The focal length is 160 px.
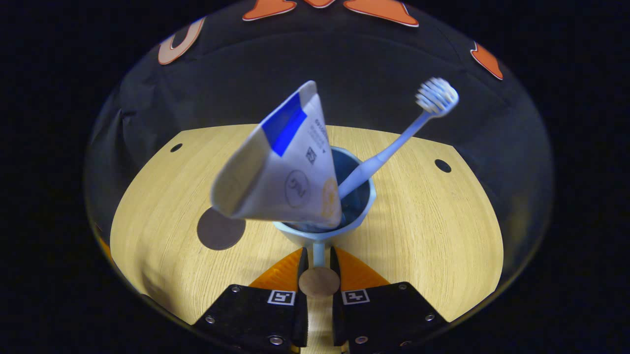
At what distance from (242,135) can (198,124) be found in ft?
0.896

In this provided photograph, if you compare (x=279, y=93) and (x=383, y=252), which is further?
(x=279, y=93)

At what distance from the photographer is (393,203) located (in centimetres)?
26.6

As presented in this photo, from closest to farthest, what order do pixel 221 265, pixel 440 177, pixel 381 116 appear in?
pixel 221 265 < pixel 440 177 < pixel 381 116

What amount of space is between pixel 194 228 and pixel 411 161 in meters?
0.507

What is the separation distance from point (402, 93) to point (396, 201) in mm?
301

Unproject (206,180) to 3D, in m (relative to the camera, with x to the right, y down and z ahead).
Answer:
(-0.255, -0.002, 0.306)

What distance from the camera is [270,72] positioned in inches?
11.67

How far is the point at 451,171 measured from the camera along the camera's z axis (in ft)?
1.038

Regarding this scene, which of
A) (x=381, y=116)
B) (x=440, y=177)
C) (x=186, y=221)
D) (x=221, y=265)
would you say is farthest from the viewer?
(x=381, y=116)

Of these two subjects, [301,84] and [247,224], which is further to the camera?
[301,84]

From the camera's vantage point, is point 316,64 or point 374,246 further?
point 316,64

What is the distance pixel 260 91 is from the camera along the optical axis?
1.165 feet

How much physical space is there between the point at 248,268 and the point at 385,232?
0.216m

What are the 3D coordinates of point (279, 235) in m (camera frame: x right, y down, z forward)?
(-0.054, 0.092, 0.218)

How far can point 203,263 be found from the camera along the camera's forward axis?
173 millimetres

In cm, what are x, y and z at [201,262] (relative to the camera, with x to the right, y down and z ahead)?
(-18.8, 15.1, 17.5)

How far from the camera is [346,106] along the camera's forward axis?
0.375 m

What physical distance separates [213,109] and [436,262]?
74.7cm

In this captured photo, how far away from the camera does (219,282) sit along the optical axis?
0.156 metres

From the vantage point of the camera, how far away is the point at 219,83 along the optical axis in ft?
1.046

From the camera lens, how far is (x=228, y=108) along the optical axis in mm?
416

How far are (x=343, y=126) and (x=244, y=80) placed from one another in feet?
1.084
